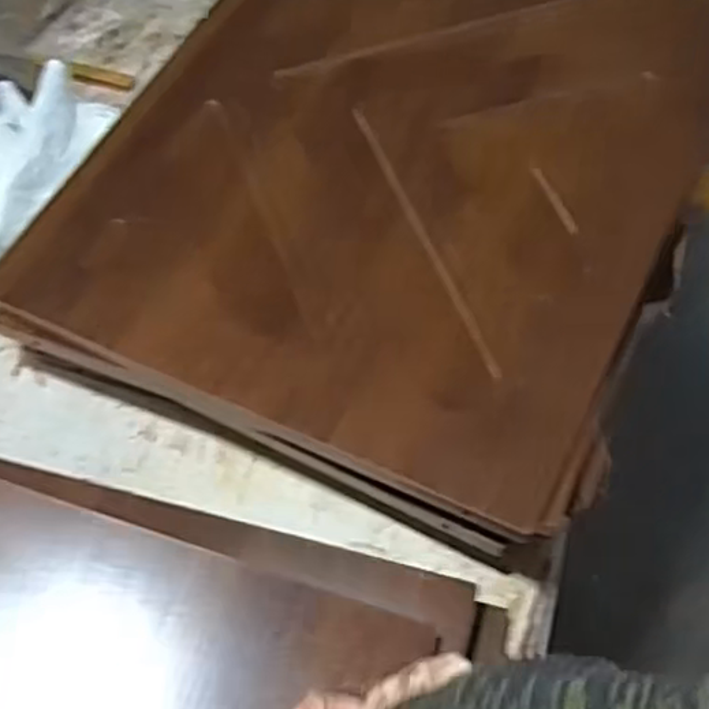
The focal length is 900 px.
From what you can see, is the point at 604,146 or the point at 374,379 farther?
the point at 604,146

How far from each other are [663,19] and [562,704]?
45.6 centimetres

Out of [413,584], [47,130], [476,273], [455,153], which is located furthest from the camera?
[47,130]

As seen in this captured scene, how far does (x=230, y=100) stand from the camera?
1.863 feet

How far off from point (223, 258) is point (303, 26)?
186 millimetres

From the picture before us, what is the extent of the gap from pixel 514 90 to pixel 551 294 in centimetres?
15.6

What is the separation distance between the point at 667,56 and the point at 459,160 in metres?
0.148

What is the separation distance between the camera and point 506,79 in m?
0.571

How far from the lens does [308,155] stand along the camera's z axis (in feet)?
1.785

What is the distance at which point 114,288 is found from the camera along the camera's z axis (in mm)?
500

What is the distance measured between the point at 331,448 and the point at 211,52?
0.975ft

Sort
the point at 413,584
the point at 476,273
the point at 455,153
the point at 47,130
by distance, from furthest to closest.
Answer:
the point at 47,130 → the point at 455,153 → the point at 476,273 → the point at 413,584

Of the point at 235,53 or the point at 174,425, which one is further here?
the point at 235,53

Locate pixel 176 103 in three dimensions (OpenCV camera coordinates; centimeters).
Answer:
(-11.1, -15.6, 57.0)

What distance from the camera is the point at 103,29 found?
72.7 cm

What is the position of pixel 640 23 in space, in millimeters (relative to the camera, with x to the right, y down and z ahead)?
(179, -207, 587)

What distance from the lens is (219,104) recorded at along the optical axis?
567mm

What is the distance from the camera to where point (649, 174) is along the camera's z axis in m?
0.518

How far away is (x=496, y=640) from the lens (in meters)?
0.437

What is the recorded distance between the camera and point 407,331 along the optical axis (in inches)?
18.63

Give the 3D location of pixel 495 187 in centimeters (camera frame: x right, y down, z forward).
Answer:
(8.0, -9.5, 52.5)

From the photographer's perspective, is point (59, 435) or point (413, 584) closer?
point (413, 584)

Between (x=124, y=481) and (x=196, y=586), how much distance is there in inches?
5.15
